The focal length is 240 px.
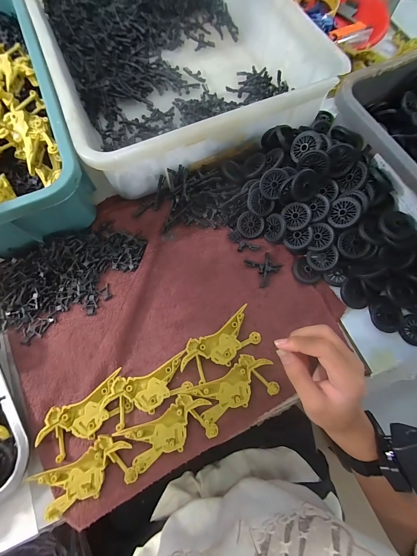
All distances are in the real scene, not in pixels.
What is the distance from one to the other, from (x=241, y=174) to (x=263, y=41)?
28.9 centimetres

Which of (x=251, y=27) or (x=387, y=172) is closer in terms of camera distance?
(x=387, y=172)

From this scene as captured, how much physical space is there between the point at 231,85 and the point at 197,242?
1.008ft

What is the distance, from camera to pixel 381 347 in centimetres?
30.4

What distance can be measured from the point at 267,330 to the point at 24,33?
52.1 cm

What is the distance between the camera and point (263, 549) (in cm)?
23.0

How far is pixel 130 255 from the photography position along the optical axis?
0.332 m

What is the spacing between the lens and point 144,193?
35.3 cm

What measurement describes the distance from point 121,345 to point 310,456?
372 millimetres

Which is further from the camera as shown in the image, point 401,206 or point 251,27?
point 251,27

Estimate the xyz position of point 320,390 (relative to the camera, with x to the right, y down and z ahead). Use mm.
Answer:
(109, 110, 235)

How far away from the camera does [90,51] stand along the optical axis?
43.8 cm

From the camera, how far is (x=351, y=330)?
307mm

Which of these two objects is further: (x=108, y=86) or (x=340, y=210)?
(x=108, y=86)

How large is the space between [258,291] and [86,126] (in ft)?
1.218

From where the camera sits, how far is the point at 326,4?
48.3 cm

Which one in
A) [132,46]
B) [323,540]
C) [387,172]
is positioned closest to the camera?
[323,540]

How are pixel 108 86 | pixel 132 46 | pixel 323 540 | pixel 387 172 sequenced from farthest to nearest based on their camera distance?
pixel 132 46 > pixel 108 86 > pixel 387 172 > pixel 323 540

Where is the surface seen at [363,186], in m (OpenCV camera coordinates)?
(0.190, -0.112, 0.296)

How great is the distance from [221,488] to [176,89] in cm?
65.0

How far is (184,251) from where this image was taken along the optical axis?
339 millimetres

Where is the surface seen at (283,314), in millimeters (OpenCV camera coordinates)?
(96, 47, 309)

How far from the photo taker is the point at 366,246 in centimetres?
30.1
